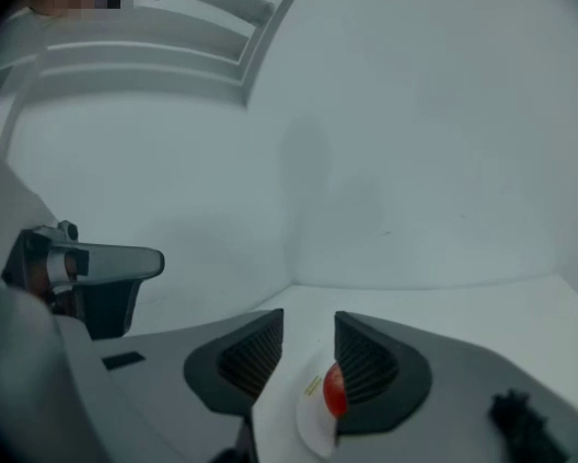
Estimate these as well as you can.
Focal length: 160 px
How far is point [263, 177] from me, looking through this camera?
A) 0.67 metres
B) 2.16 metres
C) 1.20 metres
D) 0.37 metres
A
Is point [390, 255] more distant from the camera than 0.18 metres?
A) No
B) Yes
B
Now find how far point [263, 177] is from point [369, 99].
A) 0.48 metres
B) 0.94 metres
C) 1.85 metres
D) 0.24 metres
A
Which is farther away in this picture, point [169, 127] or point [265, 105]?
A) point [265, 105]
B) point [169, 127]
A
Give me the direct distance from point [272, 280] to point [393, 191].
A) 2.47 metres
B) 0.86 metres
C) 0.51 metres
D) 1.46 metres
C
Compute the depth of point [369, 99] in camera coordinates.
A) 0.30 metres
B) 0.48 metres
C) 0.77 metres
A
